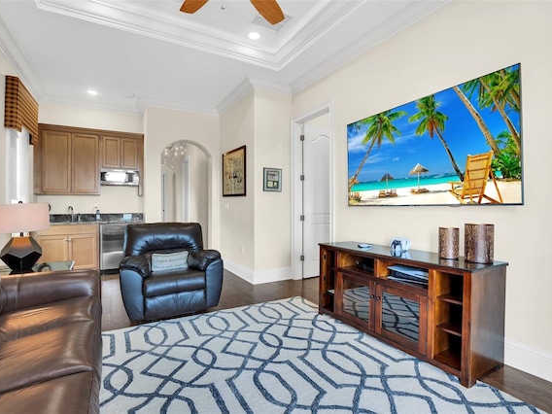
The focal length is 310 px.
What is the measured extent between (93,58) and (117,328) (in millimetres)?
3165

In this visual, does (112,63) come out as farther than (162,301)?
Yes

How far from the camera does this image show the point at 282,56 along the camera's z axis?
3848 mm

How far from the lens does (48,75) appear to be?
4383 mm

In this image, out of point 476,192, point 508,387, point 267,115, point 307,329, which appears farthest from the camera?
point 267,115

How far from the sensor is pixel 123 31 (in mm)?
3195

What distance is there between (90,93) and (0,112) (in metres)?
2.03

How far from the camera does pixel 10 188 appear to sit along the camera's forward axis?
362 centimetres

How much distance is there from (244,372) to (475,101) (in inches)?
99.1

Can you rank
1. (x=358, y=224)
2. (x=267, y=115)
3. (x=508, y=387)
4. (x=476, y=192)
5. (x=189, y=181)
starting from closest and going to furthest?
1. (x=508, y=387)
2. (x=476, y=192)
3. (x=358, y=224)
4. (x=267, y=115)
5. (x=189, y=181)

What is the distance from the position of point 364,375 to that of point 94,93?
5504 millimetres

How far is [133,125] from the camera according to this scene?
591 centimetres

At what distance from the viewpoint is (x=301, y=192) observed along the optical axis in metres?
4.64

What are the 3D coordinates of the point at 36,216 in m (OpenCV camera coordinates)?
(-2.02, 0.08, 2.70)

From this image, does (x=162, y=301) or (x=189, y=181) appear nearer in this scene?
(x=162, y=301)

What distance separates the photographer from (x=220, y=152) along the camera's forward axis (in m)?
5.82

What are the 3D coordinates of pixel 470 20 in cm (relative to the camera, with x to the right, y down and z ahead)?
(149, -142, 229)

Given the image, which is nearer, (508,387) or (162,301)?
(508,387)

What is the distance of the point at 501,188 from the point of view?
207cm

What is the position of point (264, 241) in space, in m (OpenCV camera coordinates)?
(-0.16, 0.50, 4.51)

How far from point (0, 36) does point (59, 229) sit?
2697mm

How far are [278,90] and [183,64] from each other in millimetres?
1359

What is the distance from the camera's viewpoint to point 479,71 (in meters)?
2.22
